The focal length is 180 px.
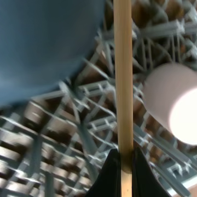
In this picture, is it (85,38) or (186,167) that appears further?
(186,167)

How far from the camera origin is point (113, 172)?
6.4cm

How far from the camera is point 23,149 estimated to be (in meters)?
0.239

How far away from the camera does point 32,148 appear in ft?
0.681

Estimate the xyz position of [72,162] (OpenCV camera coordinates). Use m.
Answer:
(-0.036, 0.090, 0.258)

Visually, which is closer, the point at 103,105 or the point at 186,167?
the point at 103,105

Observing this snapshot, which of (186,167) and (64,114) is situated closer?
(64,114)

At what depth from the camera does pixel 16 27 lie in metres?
0.122

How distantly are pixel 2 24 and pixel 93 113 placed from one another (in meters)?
0.148

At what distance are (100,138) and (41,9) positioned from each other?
6.68 inches

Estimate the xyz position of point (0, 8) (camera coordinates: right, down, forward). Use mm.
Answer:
(-58, -55, 117)

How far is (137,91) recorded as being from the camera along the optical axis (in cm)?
24.2

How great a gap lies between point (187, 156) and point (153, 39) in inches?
7.95

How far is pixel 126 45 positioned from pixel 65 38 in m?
0.072

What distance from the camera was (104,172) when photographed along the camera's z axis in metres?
0.065

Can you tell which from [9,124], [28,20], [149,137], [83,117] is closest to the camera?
[28,20]

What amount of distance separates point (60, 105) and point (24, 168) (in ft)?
0.280

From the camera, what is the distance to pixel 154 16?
0.232 metres

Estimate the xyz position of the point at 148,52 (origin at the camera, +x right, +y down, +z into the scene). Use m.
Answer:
(0.070, -0.064, 0.239)

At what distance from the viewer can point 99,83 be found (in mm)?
233

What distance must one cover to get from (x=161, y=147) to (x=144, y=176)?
0.729 feet

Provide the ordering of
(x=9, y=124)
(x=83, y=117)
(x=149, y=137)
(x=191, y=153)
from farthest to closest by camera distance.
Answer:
1. (x=191, y=153)
2. (x=149, y=137)
3. (x=83, y=117)
4. (x=9, y=124)

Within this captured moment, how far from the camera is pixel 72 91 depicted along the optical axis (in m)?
0.226
